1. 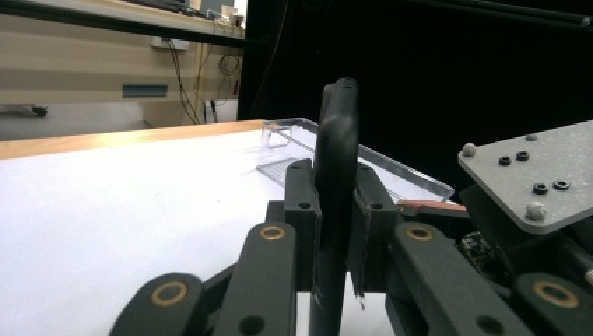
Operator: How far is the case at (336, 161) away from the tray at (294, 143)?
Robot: 0.32 meters
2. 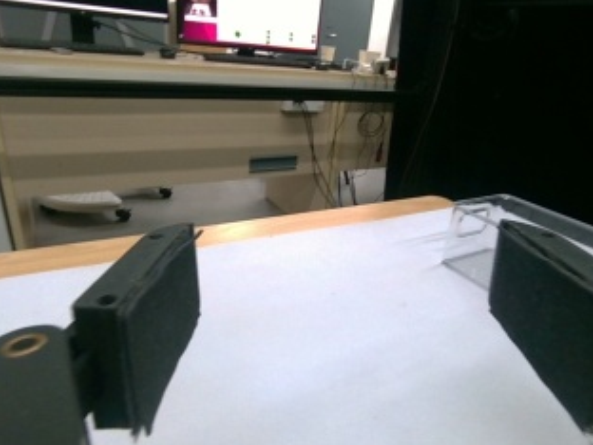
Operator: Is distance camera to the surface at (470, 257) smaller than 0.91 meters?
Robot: yes
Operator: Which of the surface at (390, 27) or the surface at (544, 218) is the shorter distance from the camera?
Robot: the surface at (544, 218)
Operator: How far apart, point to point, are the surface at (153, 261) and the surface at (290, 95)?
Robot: 1.22 meters
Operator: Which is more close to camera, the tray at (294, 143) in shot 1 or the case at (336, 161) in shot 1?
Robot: the case
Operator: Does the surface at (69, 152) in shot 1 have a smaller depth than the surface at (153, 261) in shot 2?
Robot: no
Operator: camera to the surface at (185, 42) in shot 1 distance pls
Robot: 1.46 meters
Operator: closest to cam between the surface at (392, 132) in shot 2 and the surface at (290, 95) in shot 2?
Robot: the surface at (290, 95) in shot 2
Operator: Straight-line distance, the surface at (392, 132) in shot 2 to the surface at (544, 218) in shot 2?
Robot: 1.16 meters
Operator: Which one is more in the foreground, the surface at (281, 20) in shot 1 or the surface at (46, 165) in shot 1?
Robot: the surface at (46, 165) in shot 1
